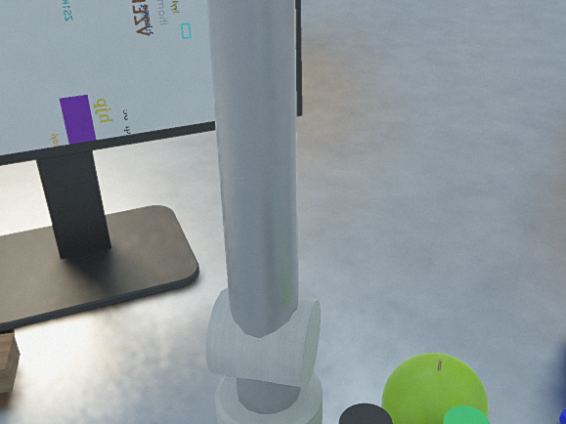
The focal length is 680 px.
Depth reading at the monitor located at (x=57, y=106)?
Roughly 0.677 metres from the viewpoint.
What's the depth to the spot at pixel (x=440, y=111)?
About 1.122 metres.
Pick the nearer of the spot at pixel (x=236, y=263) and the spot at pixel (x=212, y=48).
The spot at pixel (x=212, y=48) is nearer.
